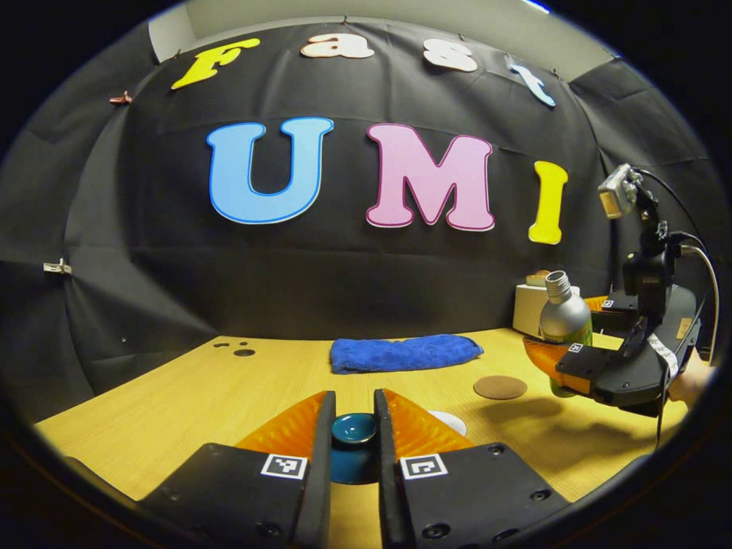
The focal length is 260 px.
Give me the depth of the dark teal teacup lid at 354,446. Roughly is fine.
9 centimetres from the camera.
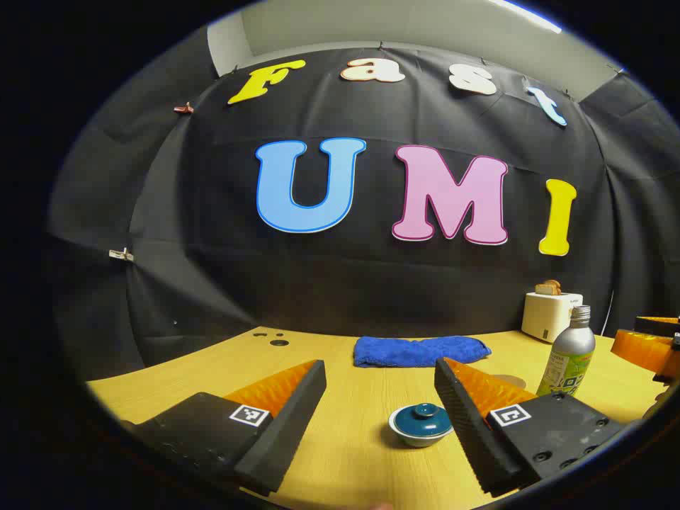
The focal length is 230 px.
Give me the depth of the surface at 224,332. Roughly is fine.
65 centimetres from the camera.
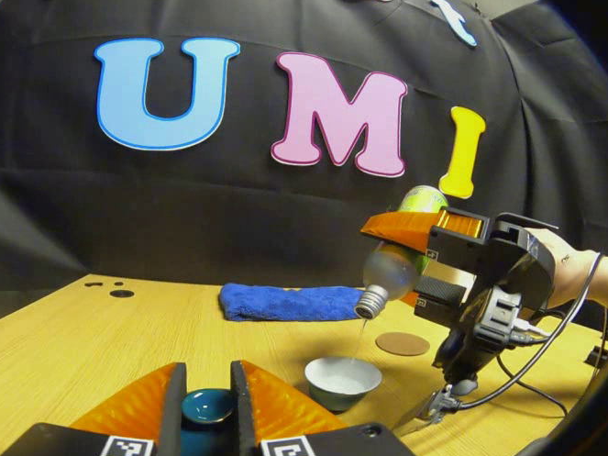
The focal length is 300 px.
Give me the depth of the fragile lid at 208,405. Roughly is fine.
10 centimetres from the camera.
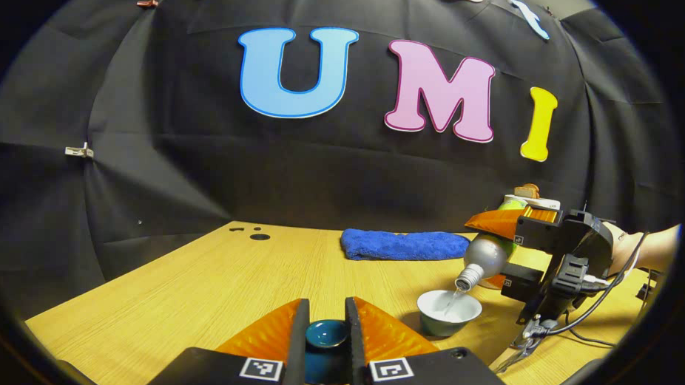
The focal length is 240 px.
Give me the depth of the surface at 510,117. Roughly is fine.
63 centimetres from the camera.
